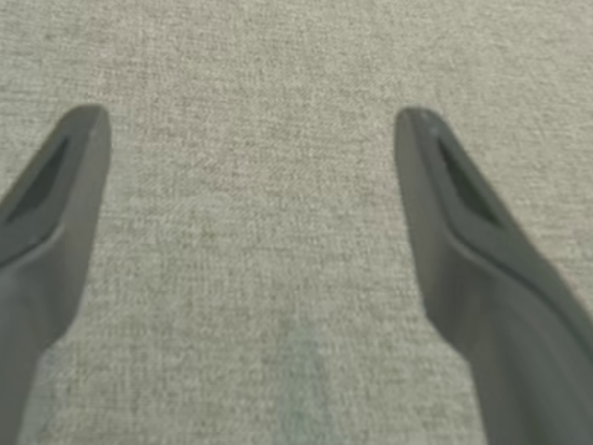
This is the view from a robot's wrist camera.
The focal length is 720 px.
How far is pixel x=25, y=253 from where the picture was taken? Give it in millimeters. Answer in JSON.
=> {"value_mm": 80}
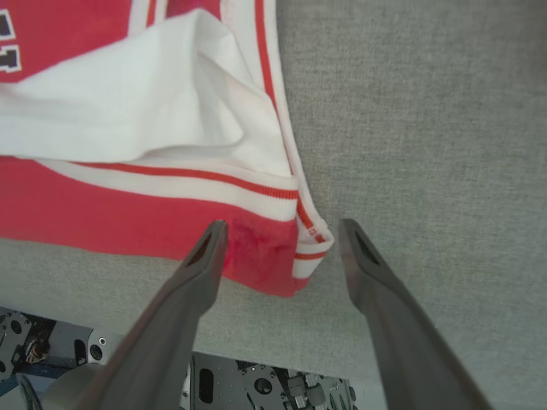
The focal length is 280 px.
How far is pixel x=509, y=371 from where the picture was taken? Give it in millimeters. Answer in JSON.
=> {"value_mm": 131}
